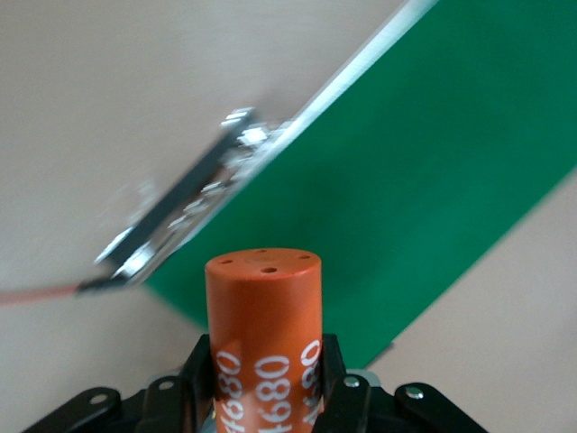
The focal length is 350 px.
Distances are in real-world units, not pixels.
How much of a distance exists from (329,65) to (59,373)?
12.74 inches

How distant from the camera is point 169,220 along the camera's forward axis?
20.5 centimetres

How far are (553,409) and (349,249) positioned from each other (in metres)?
0.37

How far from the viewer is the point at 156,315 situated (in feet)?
0.93

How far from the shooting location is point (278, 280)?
120 mm

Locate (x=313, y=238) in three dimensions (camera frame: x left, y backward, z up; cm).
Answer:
(-1.3, -21.1, -1.1)

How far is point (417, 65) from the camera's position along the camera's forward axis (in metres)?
0.19

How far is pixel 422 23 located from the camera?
18.5 cm

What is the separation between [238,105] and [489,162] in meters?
0.17

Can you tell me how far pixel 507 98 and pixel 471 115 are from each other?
23mm

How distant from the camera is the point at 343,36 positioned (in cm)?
24.7

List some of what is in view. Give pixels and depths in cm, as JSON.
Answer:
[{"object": "orange numbered cylinder", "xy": [263, 338], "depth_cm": 12.2}]

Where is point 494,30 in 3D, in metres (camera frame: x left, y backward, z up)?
(-0.112, -0.191, 0.105)

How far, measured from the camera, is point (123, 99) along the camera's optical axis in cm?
23.6

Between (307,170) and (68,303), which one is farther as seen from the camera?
(68,303)

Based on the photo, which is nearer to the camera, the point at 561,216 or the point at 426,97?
the point at 426,97

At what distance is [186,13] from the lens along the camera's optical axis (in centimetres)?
22.8

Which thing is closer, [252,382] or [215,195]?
[252,382]
